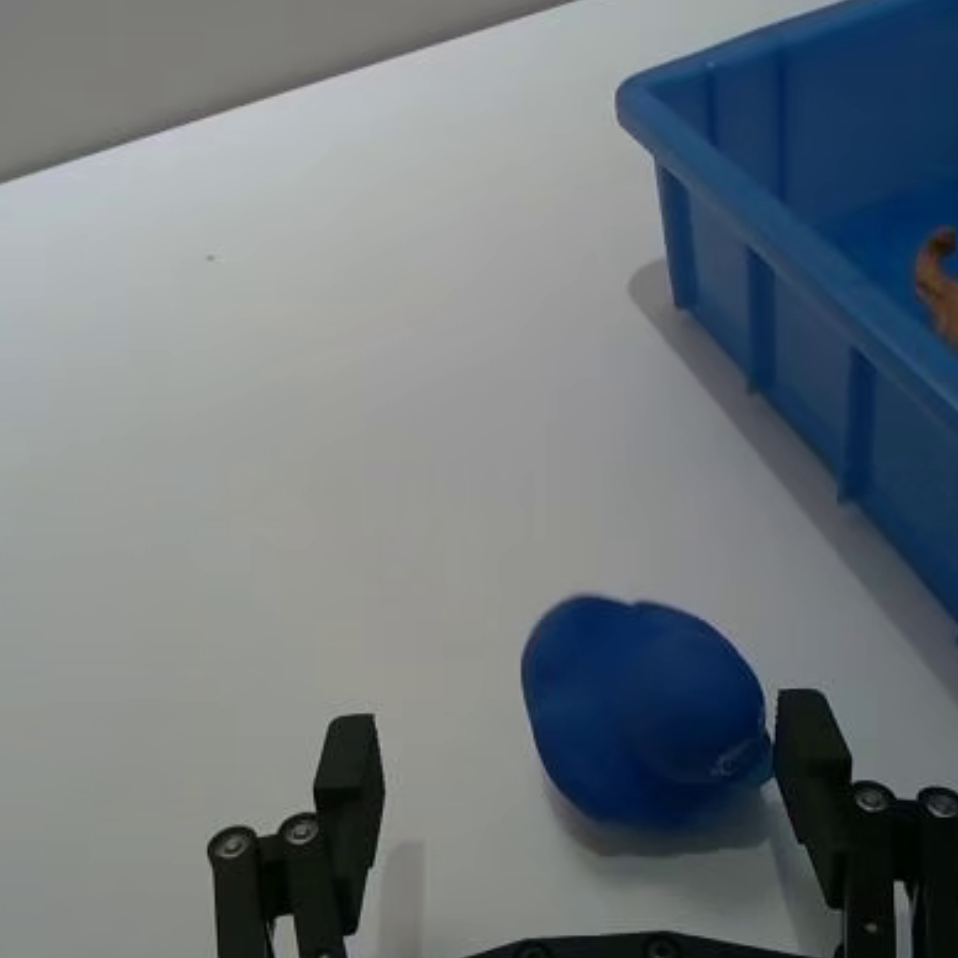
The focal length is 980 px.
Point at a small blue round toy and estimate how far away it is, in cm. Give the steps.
Position in the image: (645, 704)
Endpoints: (533, 724), (760, 695)
Size in pixels = sqrt((760 - 533)^2 + (724 - 695)^2) = 229 px
Real size: about 4.4 cm
Depth = focal length * real size / size in pixels = 980 * 4.4 / 229 = 18.8 cm
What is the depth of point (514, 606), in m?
0.243
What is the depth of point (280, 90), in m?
0.479
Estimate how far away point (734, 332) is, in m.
0.277
